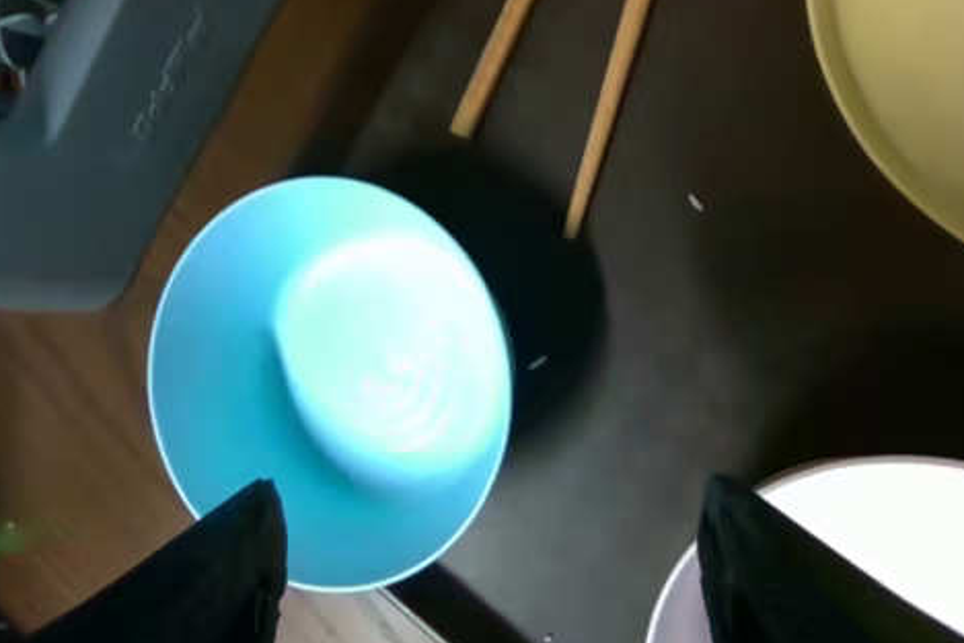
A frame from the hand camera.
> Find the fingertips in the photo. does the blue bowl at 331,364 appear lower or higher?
higher
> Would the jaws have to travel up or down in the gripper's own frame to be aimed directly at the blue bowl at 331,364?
down
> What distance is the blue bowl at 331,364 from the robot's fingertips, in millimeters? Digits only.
156
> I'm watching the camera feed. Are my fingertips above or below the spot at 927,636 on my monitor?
above
